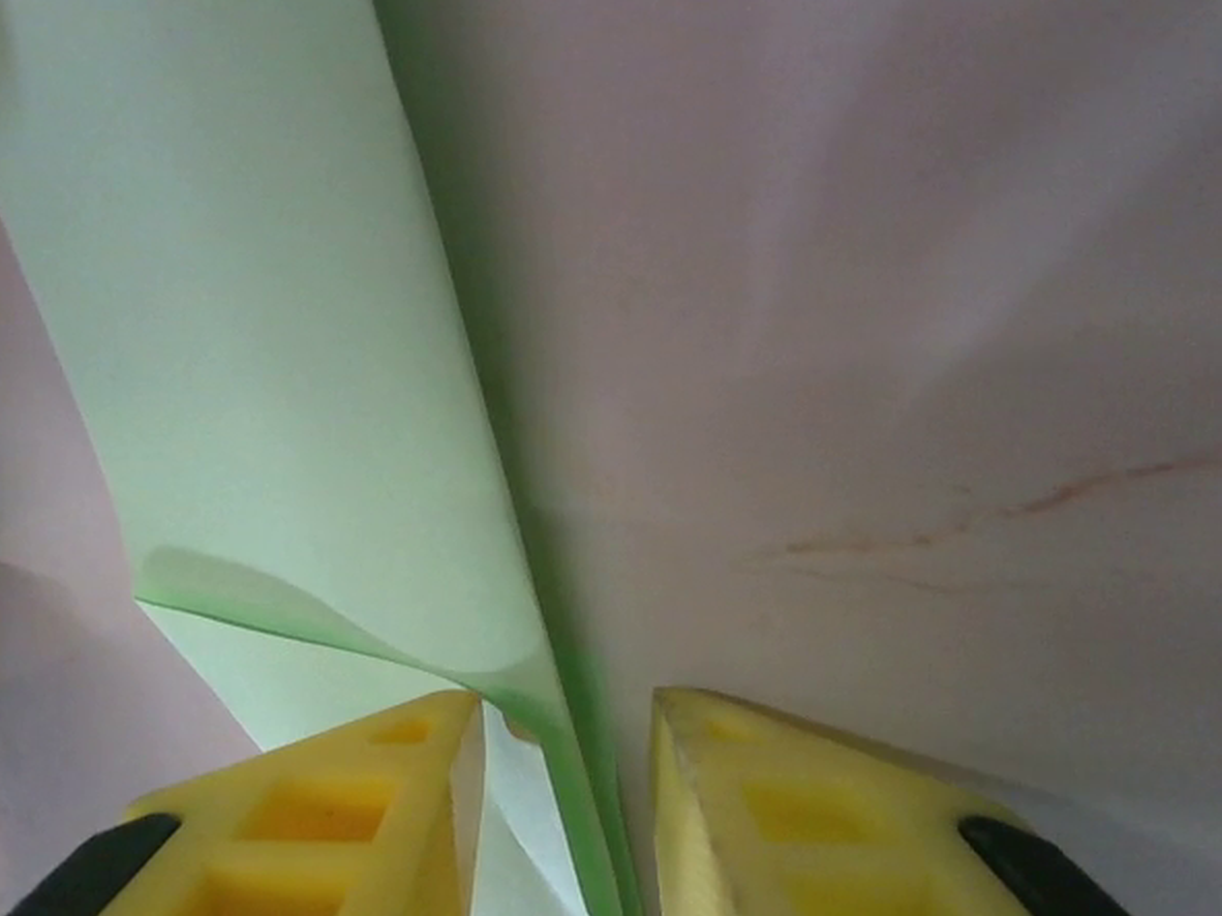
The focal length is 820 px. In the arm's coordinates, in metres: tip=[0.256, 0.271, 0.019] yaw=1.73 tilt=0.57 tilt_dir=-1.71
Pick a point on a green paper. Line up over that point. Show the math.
Green paper: pixel (180, 114)
Going straight down, the gripper lands at: (591, 706)
Gap right in the picture: about -0.062 m
Gap up in the picture: about 0.069 m
Picture right, in the arm's axes = (cos(yaw), sin(yaw)) = (cos(1.73), sin(1.73)) = (-0.159, 0.987)
Picture up, in the arm's axes = (-sin(yaw), cos(yaw)) = (-0.987, -0.159)
Move = gap right * picture right + gap up * picture up = -0.062 * (-0.159, 0.987) + 0.069 * (-0.987, -0.159) = (-0.058, -0.072) m
Goal = tip + move = (0.256, 0.271) + (-0.058, -0.072) = (0.198, 0.199) m
Distance to move = sqrt((-0.058)^2 + (-0.072)^2) = 0.092 m
Lined up before moving (within 0.02 m)? 0.092 >= 0.02, so no
